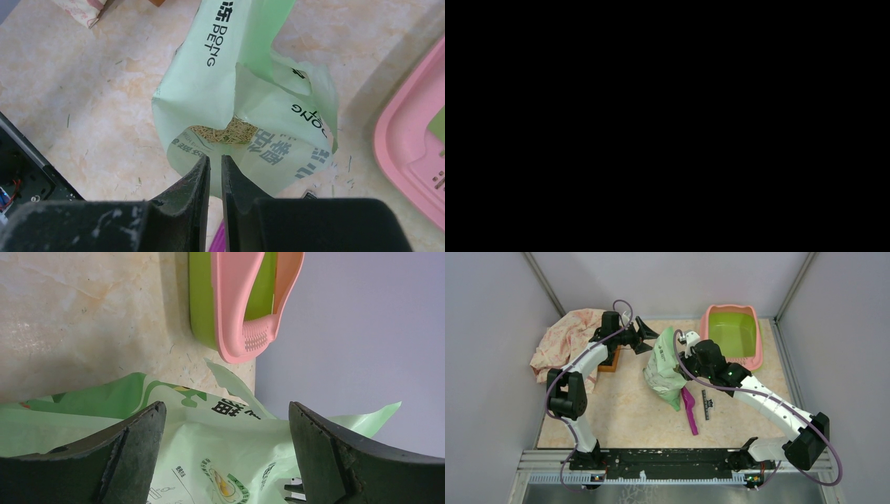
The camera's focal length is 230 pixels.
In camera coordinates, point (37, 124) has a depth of 44.5 cm.
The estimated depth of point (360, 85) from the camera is 35.9 cm.
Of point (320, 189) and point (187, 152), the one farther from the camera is point (320, 189).
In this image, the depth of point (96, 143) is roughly 41.8 cm.
